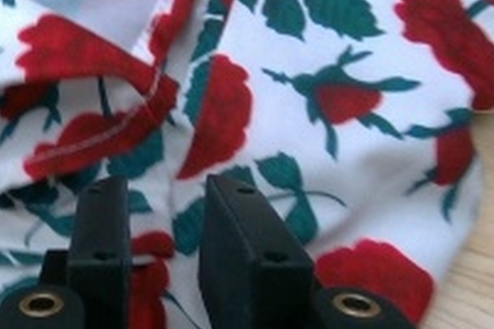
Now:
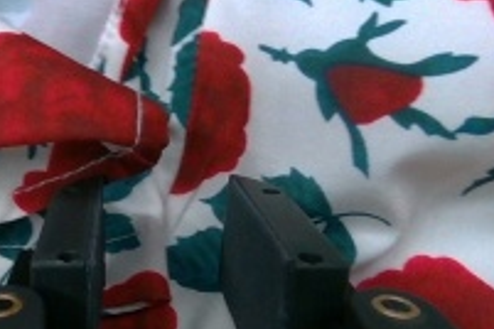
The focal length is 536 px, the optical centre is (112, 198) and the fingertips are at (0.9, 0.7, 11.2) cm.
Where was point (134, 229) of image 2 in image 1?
[147, 200]
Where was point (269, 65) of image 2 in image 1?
[269, 84]
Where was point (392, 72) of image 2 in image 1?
[360, 88]
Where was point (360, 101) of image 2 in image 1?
[335, 108]
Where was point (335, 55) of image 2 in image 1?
[320, 77]
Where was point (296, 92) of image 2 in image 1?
[289, 105]
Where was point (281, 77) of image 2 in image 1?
[279, 94]
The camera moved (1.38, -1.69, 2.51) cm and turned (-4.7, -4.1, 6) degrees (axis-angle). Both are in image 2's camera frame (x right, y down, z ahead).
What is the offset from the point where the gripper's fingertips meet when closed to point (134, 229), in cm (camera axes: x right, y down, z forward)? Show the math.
In image 1: (147, 200)
Lens distortion: small
Corrected for the turn = (147, 200) rotated by (4.7, 4.1, -6) degrees = (184, 150)
Shift in y = 150 - 229 = -79 px
Pixels from centre = 150 - 198 = -48 px
Depth = (focal length * move down - pixels from centre * move ahead) / shift = (536 * (-1.69) - (-48) * 2.51) / (-79) = (-905.84 - (-120.48)) / (-79) = -785.36 / (-79) = 9.9 cm
Right of the camera = (x - centre x) * depth / focal length = (134 - 112) * 9.9 / 536 = 0.4 cm
Down from the camera = (y - centre y) * depth / focal length = (229 - 198) * 9.9 / 536 = 0.6 cm
Offset = (right, down, depth) - fingertips = (0.4, 0.6, 9.9) - (0.9, 0.7, 11.2) = (-0.5, -0.1, -1.3) cm
Between the fingers? yes
